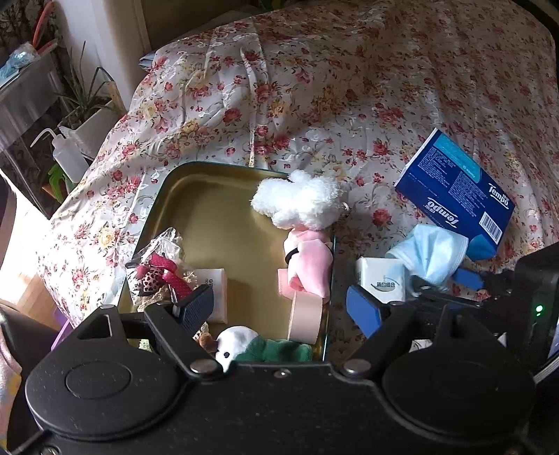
1. please estimate depth for the blue tissue pack at (454, 196)
Measured from the camera, the blue tissue pack at (454, 196) is 257 mm away.
2. Quick one: depth of the spot at (192, 350)?
The camera sees the spot at (192, 350) at a depth of 66 mm.
3. Quick check: how far is the blue tissue pack at (454, 196) from the spot at (280, 50)?
The actual distance between the blue tissue pack at (454, 196) and the spot at (280, 50) is close to 323 mm.
4. More than 1000 mm between the camera and the spot at (82, 128)? Reply YES or NO.
NO.
